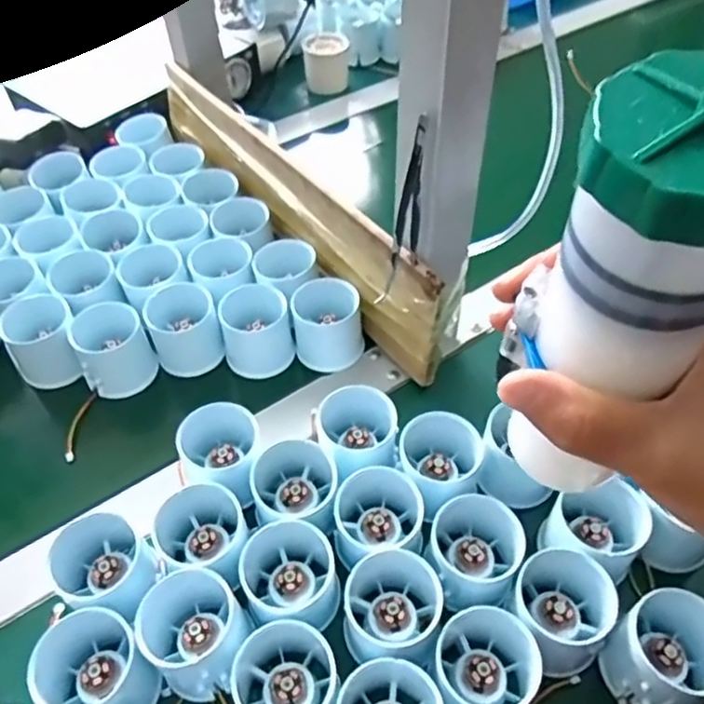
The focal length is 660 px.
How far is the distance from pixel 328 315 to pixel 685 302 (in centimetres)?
34.9

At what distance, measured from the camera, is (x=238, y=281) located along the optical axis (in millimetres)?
530

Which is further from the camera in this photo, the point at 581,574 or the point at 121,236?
the point at 121,236

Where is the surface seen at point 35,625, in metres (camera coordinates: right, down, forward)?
(-0.194, 0.167, 0.403)

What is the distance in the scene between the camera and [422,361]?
1.560ft

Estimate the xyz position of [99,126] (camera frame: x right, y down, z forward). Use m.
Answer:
(-0.259, -0.231, 0.674)

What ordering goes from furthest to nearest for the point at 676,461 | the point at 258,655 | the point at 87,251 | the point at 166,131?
1. the point at 166,131
2. the point at 87,251
3. the point at 258,655
4. the point at 676,461

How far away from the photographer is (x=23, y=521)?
1.040 meters

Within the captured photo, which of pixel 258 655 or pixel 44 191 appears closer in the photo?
pixel 258 655

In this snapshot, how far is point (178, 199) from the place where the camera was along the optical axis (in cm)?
59.8

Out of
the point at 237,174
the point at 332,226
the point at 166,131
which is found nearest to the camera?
the point at 332,226

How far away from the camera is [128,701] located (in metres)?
0.342

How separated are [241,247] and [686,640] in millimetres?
413

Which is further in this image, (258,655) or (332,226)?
(332,226)

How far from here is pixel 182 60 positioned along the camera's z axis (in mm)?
629

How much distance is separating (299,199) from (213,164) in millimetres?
164

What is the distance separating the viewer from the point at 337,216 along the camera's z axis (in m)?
0.494

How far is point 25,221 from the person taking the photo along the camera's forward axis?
584mm

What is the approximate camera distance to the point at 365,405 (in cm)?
43.5

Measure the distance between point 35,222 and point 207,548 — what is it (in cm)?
35.8

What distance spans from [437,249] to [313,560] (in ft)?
0.700

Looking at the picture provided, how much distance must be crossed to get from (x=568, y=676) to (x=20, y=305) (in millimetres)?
450

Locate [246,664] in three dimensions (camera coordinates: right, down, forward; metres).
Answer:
(-0.057, 0.170, 0.357)
